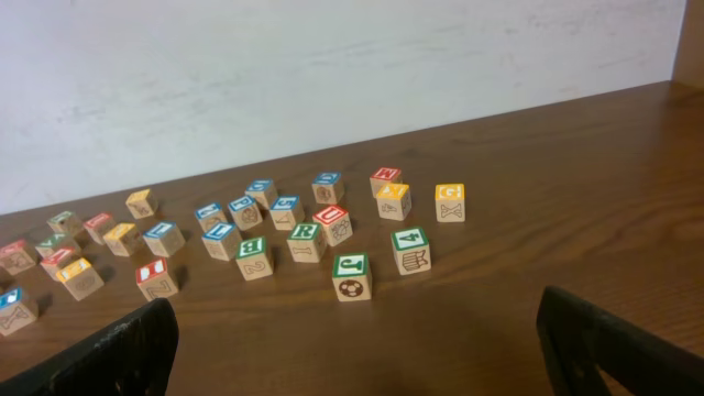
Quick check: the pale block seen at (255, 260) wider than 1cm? Yep
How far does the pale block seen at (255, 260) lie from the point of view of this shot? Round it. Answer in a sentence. From the look of it, the pale block seen at (255, 260) is 36cm from the camera.
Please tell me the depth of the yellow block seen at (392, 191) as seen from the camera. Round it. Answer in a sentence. In this image, the depth of the yellow block seen at (392, 191) is roughly 41cm.
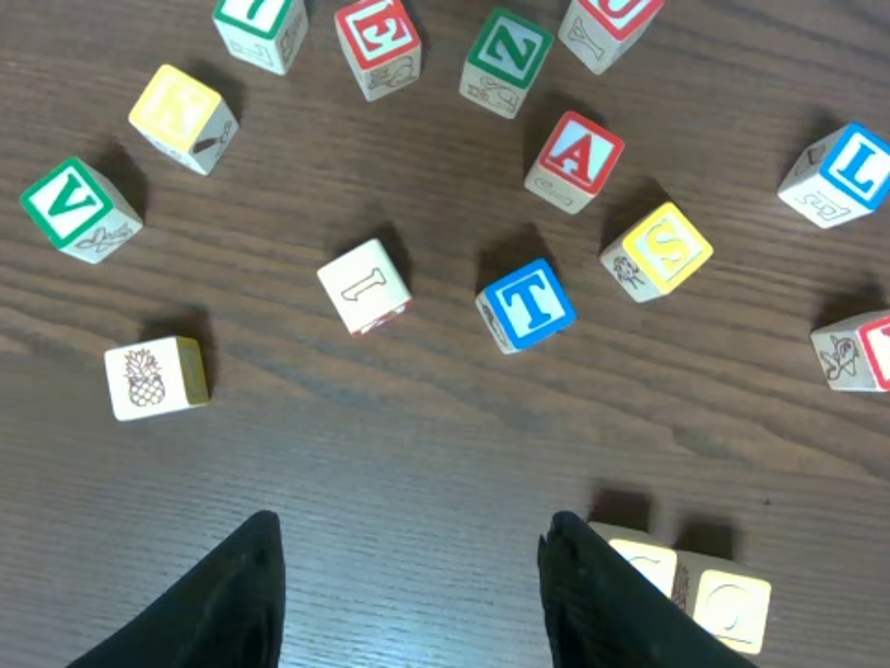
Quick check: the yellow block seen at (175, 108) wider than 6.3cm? Nope
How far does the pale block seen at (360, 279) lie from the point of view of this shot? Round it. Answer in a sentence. From the look of it, the pale block seen at (360, 279) is 25cm from the camera.
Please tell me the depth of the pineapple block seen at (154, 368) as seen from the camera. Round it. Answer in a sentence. In this image, the depth of the pineapple block seen at (154, 368) is roughly 25cm.
